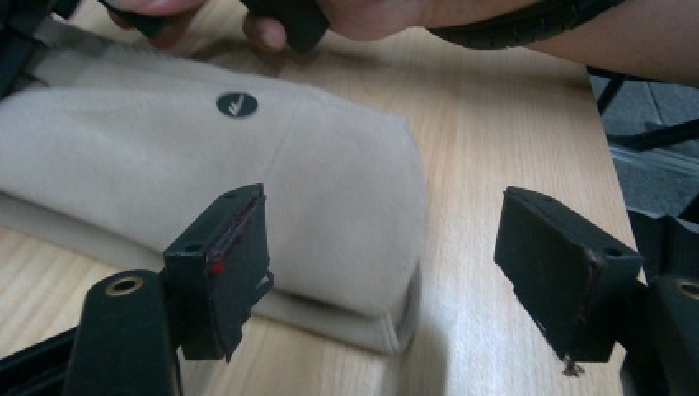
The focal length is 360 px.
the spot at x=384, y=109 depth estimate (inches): 7.4
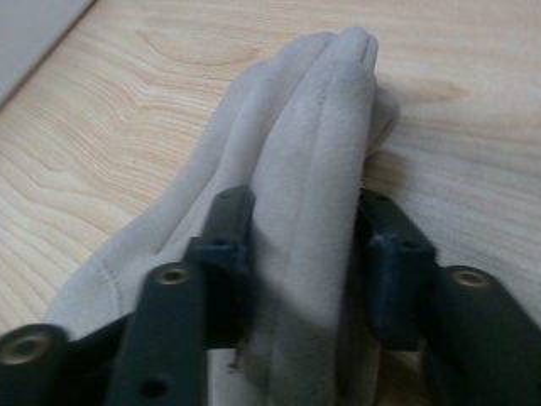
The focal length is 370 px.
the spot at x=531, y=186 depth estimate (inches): 4.1
